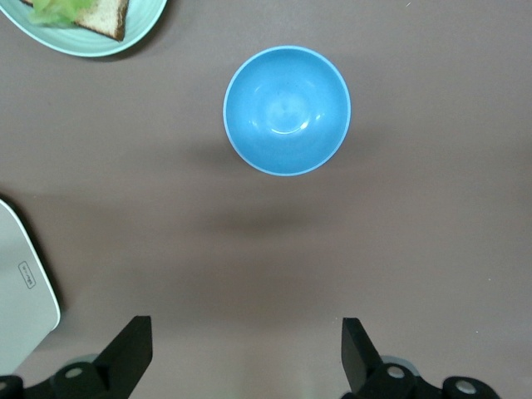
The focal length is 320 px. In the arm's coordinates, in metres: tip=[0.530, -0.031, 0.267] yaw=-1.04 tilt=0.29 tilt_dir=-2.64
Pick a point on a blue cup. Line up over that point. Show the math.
Blue cup: at (287, 103)
Going straight down, the gripper lands at: (261, 172)
Error right in the image ≈ 0.034 m
Error up in the image ≈ 0.087 m
Image right, in the arm's axes = (cos(yaw), sin(yaw)) = (cos(-1.04), sin(-1.04)) = (0.506, -0.862)
Image up, in the arm's axes = (-sin(yaw), cos(yaw)) = (0.862, 0.506)
Move = error right * image right + error up * image up = 0.034 * (0.506, -0.862) + 0.087 * (0.862, 0.506) = (0.092, 0.015) m
Goal = tip + move = (0.530, -0.031) + (0.092, 0.015) = (0.622, -0.016) m
Distance to move = sqrt(0.092^2 + 0.015^2) = 0.093 m
Already lined up (within 0.02 m)? 0.093 >= 0.02, so no
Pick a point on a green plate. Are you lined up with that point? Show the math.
Green plate: at (75, 41)
Going straight down, the gripper lands at: (261, 172)
Error right in the image ≈ -0.198 m
Error up in the image ≈ 0.158 m
Image right, in the arm's axes = (cos(yaw), sin(yaw)) = (cos(-1.04), sin(-1.04)) = (0.506, -0.862)
Image up, in the arm's axes = (-sin(yaw), cos(yaw)) = (0.862, 0.506)
Move = error right * image right + error up * image up = -0.198 * (0.506, -0.862) + 0.158 * (0.862, 0.506) = (0.036, 0.251) m
Goal = tip + move = (0.530, -0.031) + (0.036, 0.251) = (0.566, 0.220) m
Distance to move = sqrt(0.036^2 + 0.251^2) = 0.254 m
Lined up (within 0.02 m)? 0.254 >= 0.02, so no
